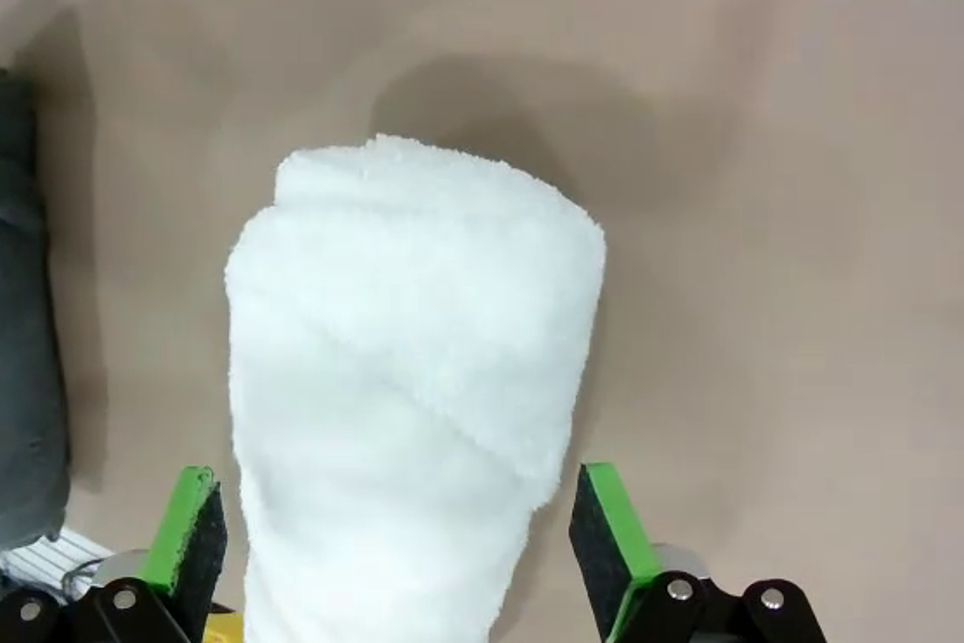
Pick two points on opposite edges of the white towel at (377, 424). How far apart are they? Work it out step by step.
Physical size ≈ 7.9 cm
Edges: (232, 429), (573, 419)
Size in the image = √((573 - 232)² + (429 - 419)²) = 341 px
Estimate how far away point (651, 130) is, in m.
0.154
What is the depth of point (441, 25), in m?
0.158
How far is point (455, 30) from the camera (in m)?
0.158
